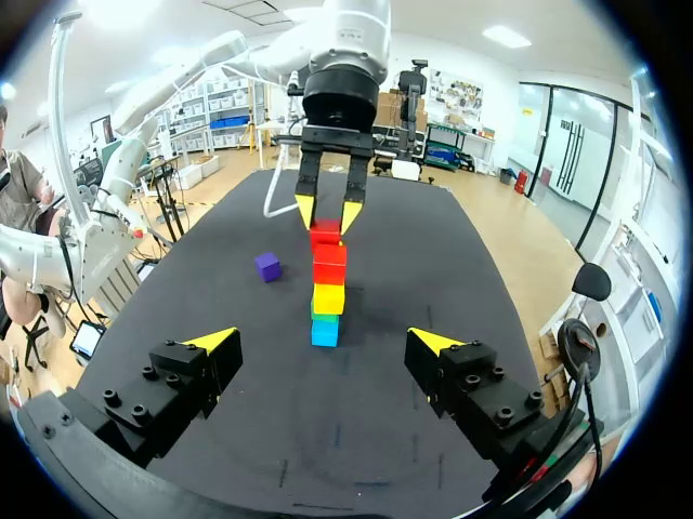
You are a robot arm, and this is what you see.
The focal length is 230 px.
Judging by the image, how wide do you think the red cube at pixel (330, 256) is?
It measures about 30 mm.
